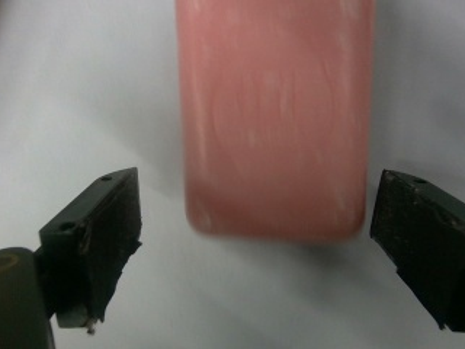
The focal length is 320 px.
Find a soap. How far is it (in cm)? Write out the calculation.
Position in the image: (273, 115)
Edges: (183, 121), (368, 121)
Span in pixels = 368 - 183 = 185 px
Physical span ≈ 5.0 cm
Distance = focal length × physical span / span in pixels = 320 × 5.0 / 185 = 8.6 cm
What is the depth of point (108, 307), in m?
0.138
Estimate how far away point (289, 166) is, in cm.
8.5
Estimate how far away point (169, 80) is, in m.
0.115
